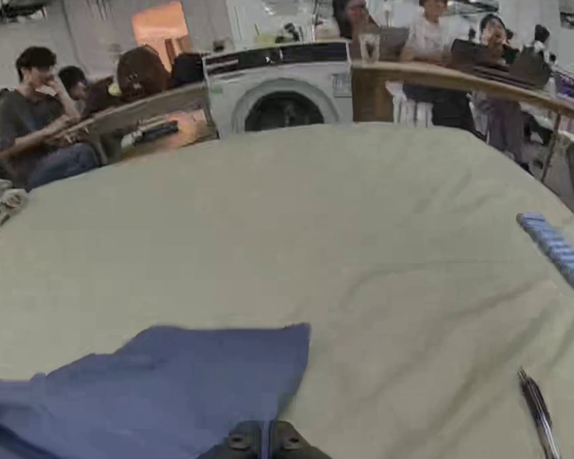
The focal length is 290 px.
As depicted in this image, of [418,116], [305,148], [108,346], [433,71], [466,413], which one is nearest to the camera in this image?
[466,413]

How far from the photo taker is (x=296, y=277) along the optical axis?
1.066 feet

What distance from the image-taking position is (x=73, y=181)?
887 mm

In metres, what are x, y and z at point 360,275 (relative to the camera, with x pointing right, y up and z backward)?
(0.082, -0.049, -0.318)

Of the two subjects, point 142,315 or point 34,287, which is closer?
point 142,315

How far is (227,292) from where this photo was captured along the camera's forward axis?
1.032 ft

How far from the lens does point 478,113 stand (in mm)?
1640

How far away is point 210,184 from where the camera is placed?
584 millimetres

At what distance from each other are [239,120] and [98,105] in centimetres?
77.6

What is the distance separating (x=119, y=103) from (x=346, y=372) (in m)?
1.549

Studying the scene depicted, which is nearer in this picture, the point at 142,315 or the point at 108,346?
the point at 108,346

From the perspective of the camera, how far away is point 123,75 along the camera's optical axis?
1160 mm

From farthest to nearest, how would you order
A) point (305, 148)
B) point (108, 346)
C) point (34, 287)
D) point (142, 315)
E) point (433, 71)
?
1. point (433, 71)
2. point (305, 148)
3. point (34, 287)
4. point (142, 315)
5. point (108, 346)

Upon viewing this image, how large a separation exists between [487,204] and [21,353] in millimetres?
744

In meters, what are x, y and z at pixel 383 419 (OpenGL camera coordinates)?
(0.078, -0.139, -0.184)

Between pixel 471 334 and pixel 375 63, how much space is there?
3.746 feet

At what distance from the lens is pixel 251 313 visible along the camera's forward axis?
0.286m

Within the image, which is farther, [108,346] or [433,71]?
[433,71]

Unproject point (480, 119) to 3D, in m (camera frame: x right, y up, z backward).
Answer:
(1.282, 0.801, -1.657)

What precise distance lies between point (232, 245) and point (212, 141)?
24.47 inches

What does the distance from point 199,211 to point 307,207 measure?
18.1 centimetres

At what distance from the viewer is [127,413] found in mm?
166

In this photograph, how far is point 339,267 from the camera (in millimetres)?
333
